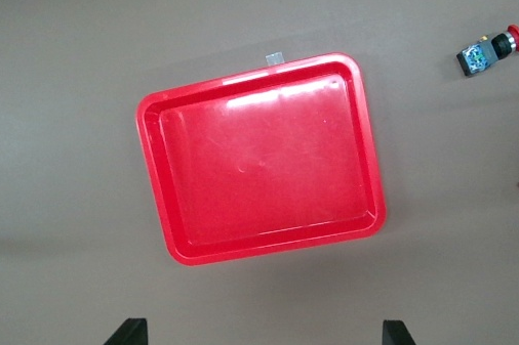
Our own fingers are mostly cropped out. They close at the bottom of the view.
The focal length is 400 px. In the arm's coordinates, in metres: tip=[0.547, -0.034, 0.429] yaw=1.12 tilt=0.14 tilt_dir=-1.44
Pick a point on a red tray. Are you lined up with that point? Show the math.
Red tray: at (262, 159)
Spot straight below the gripper: (317, 173)
Offset right in the picture ≈ -0.083 m
Offset up in the picture ≈ 0.021 m
Picture right, in the arm's axes = (cos(yaw), sin(yaw)) = (cos(1.12), sin(1.12)) = (0.436, 0.900)
Picture up, in the arm's axes = (-sin(yaw), cos(yaw)) = (-0.900, 0.436)
Move = offset right × picture right + offset up × picture up = -0.083 × (0.436, 0.900) + 0.021 × (-0.900, 0.436) = (-0.055, -0.066) m
Goal = tip + move = (0.547, -0.034) + (-0.055, -0.066) = (0.492, -0.100) m
Length of the move = √((-0.055)² + (-0.066)²) = 0.086 m
Lined up (within 0.02 m)? 0.086 ≥ 0.02, so no
